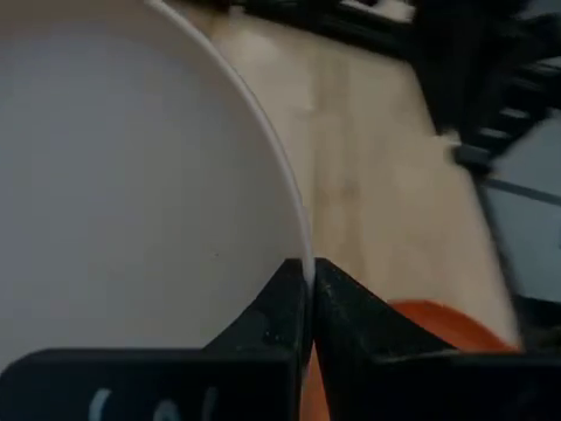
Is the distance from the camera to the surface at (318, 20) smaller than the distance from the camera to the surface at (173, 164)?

no

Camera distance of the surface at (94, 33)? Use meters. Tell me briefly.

Approximately 0.119 m.

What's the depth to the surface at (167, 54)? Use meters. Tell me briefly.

Maybe 0.114 m.

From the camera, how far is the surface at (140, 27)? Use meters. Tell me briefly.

Somewhere near 0.114 m.

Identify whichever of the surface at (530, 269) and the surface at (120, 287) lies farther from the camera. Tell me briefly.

Probably the surface at (530, 269).

